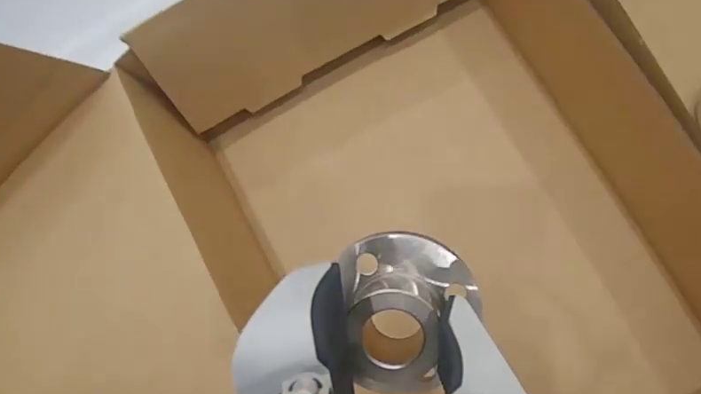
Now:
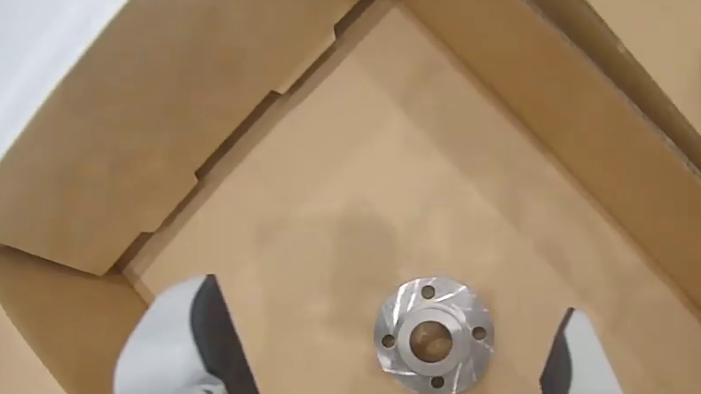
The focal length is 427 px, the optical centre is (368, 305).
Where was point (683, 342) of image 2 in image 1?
[650, 291]
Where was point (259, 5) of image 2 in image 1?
out of view
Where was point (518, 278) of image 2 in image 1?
[533, 215]
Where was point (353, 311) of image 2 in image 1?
[398, 213]
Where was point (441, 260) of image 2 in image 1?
[476, 189]
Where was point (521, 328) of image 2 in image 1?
[528, 254]
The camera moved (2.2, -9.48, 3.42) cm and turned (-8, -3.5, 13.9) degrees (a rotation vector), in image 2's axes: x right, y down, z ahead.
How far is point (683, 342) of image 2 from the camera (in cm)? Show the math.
Match in image 1: (650, 291)
Lens distortion: too large to triangulate
Depth by eye ≈ 18.4 cm
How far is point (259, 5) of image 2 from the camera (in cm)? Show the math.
Match in image 1: out of view, so can't triangulate
Depth by eye ≈ 16.1 cm
